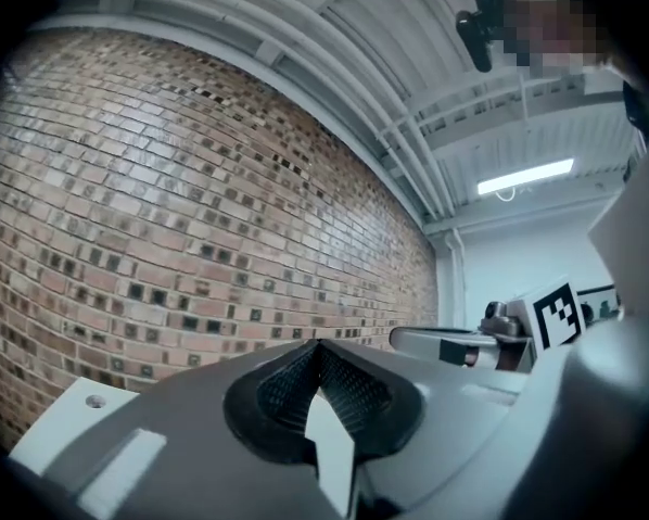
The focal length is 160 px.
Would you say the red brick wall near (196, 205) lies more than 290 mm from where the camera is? Yes
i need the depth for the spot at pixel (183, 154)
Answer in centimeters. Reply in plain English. From the lens, the spot at pixel (183, 154) is about 43.2 cm away.
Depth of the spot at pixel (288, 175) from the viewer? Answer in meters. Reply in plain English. The distance between the lens and the spot at pixel (288, 175) is 0.755 m.
